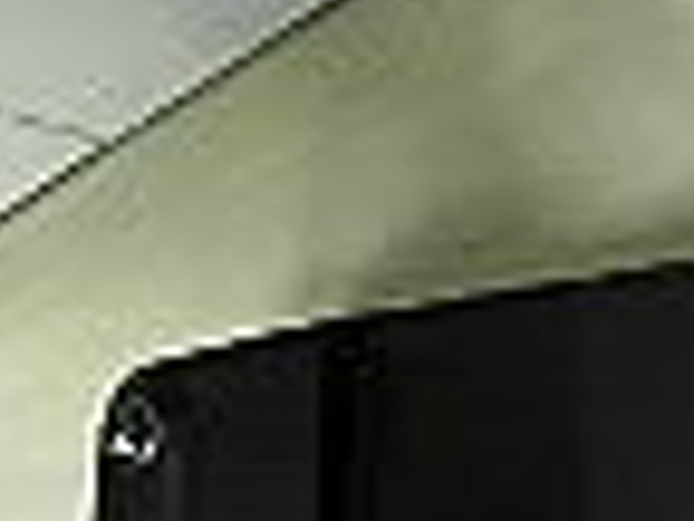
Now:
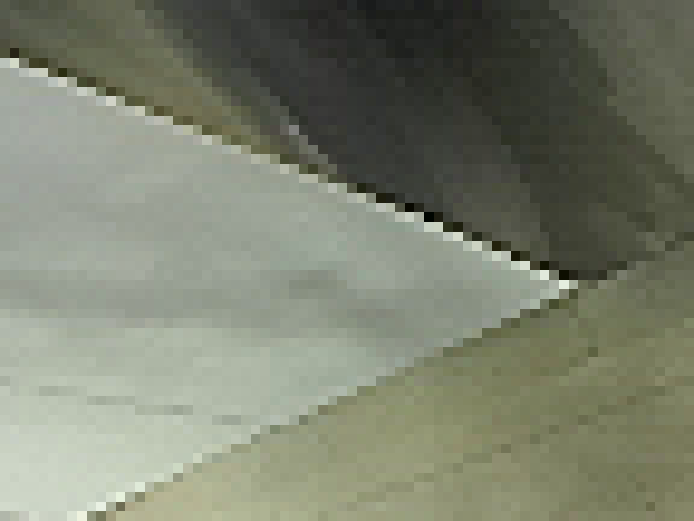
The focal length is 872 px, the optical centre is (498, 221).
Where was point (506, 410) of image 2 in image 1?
[353, 94]
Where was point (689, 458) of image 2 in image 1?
[537, 103]
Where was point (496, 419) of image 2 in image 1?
[344, 105]
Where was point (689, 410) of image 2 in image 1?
[536, 59]
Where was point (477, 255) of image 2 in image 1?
out of view
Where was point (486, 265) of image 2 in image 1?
out of view
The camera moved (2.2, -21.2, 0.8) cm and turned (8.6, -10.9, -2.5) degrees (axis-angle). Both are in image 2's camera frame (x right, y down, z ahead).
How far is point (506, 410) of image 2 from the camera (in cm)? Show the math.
In image 1: (353, 94)
Lens distortion: small
With the camera's turn undone = (353, 94) rotated by (-8.6, 10.9, 2.5) degrees = (524, 224)
Disparity in y = 224 - 410 = -186 px
Pixels from centre = 224 - 221 = 3 px
Depth = (focal length * move down - pixels from centre * move ahead) / disparity = (872 * (-21.2) - 3 * 0.8) / (-186) = (-18486.4 - 2.4) / (-186) = -18488.8 / (-186) = 99.4 cm
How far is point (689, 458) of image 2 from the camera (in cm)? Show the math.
In image 1: (537, 103)
Lens distortion: small
With the camera's turn undone = (537, 103) rotated by (-8.6, 10.9, 2.5) degrees = (708, 239)
Disparity in y = 239 - 458 = -219 px
Pixels from centre = 239 - 221 = 18 px
Depth = (focal length * move down - pixels from centre * move ahead) / disparity = (872 * (-21.2) - 18 * 0.8) / (-219) = (-18486.4 - 14.4) / (-219) = -18500.8 / (-219) = 84.5 cm
